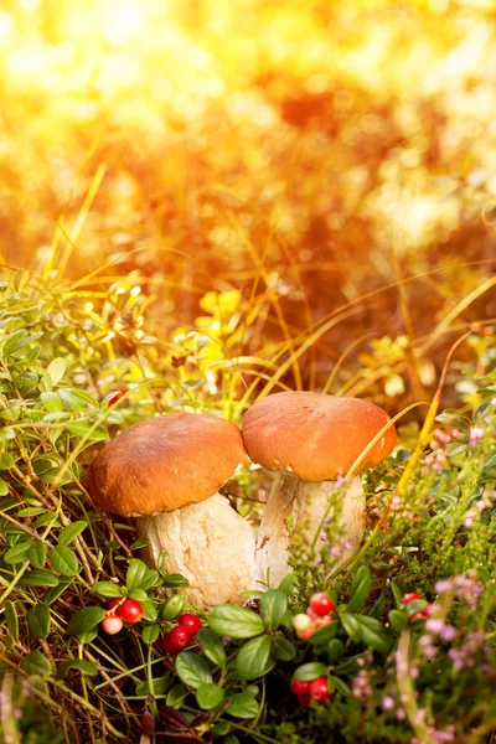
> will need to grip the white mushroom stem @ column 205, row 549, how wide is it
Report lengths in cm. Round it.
That'd be about 4cm.
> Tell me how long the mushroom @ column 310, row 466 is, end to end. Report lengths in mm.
I'd guess 85mm.
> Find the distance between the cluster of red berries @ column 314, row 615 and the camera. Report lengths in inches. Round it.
Estimated at 15in.
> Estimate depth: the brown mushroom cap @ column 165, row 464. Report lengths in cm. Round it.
I'd estimate 42cm.
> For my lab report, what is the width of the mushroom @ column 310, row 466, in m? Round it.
I'd put it at 0.05m.
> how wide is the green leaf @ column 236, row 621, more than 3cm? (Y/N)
N
